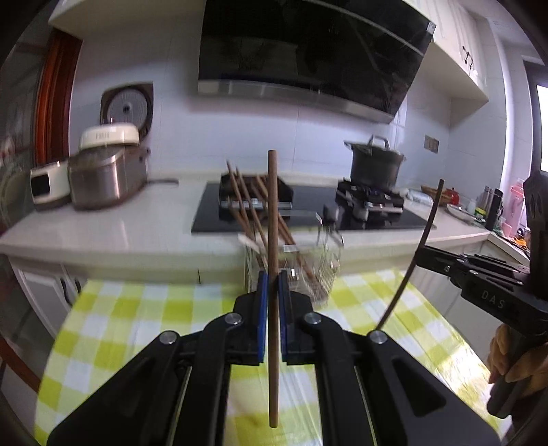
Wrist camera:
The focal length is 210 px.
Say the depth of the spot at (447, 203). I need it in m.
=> Approximately 0.933 m
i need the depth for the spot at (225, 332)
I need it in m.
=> Approximately 0.073 m
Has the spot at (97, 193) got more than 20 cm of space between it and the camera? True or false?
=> True
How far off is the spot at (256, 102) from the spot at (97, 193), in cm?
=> Approximately 71.1 cm
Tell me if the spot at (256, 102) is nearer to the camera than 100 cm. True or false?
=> True
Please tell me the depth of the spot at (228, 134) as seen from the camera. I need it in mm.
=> Approximately 839 mm
